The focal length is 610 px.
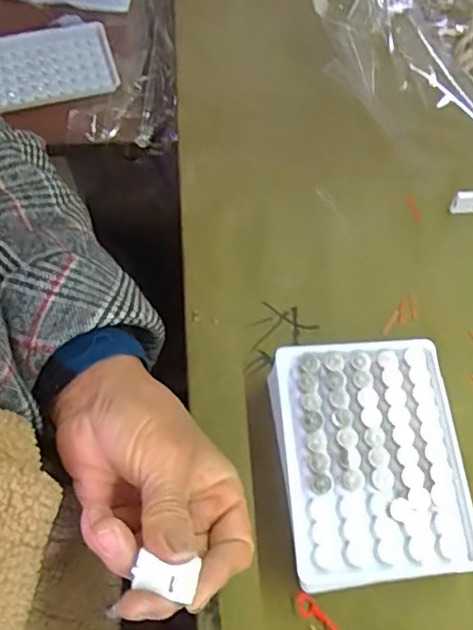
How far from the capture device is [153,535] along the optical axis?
0.842ft

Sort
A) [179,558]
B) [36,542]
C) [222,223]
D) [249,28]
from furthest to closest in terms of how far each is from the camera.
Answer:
[249,28]
[222,223]
[36,542]
[179,558]

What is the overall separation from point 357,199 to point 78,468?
28.1 cm

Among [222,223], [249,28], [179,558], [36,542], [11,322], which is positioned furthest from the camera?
[249,28]

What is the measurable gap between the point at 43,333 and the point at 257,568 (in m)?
0.166

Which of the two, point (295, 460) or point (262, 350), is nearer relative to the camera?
point (295, 460)

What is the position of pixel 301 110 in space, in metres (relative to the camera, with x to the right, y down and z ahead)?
(0.053, -0.163, 0.501)

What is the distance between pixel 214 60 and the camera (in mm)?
535

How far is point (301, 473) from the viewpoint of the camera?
0.321 m

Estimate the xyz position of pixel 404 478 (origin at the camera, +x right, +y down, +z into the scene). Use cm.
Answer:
(8.8, 8.6, 31.3)

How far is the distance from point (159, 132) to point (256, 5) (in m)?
0.155

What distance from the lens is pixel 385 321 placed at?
40.5cm

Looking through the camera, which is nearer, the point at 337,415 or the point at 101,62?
the point at 337,415

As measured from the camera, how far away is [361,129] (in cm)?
48.3

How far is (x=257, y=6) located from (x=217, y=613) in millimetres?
517

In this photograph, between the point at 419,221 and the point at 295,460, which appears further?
the point at 419,221

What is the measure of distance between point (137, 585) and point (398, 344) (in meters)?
0.196

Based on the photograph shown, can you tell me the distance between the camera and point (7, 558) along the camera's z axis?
0.847ft

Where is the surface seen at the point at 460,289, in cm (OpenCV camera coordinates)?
(15.5, -1.8, 42.0)

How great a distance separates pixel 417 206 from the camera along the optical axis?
460 mm

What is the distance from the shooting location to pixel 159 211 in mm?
1202

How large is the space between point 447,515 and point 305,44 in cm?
39.4

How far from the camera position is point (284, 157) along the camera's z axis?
0.472 metres
